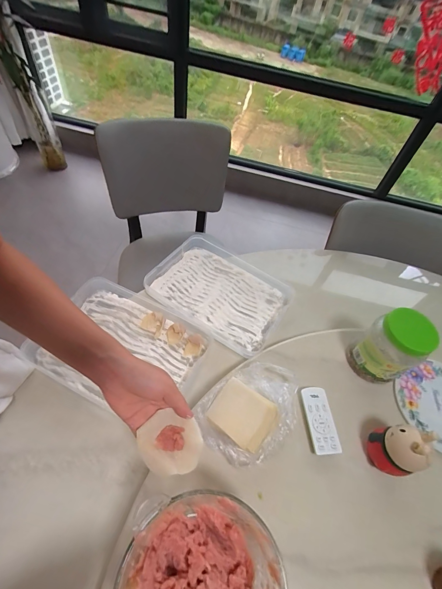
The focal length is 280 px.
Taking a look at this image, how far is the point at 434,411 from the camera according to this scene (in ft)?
1.751

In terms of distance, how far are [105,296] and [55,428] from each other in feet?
0.920

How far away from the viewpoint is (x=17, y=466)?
45.3 cm

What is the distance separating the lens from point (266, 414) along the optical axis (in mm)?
454

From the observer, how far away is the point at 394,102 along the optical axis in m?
1.515

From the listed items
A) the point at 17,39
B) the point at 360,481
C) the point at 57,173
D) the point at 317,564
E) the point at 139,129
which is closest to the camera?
the point at 317,564

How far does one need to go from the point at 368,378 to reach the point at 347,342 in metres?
0.080

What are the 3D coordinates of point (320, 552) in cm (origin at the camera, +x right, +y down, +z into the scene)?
(14.2, 36.7, 40.4)

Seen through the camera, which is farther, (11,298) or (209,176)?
(209,176)

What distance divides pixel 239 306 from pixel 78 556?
0.505 meters

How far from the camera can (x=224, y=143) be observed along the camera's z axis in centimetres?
96.7

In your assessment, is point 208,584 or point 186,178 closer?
point 208,584

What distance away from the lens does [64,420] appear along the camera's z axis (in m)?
0.495

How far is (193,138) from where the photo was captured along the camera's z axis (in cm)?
97.5

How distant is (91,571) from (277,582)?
0.272 metres

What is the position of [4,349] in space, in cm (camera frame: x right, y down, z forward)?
(-35.5, 9.1, 46.4)

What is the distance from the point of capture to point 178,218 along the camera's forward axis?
204.3cm

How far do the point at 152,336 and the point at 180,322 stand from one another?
6.7 centimetres

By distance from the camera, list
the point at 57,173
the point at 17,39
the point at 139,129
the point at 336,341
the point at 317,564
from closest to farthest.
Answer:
the point at 317,564
the point at 336,341
the point at 139,129
the point at 17,39
the point at 57,173

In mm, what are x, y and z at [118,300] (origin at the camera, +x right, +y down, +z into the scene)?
(-233, 14, 648)

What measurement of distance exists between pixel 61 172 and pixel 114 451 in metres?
2.418

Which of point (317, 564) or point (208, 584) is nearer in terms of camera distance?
point (208, 584)

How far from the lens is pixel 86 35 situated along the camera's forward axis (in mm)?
1688
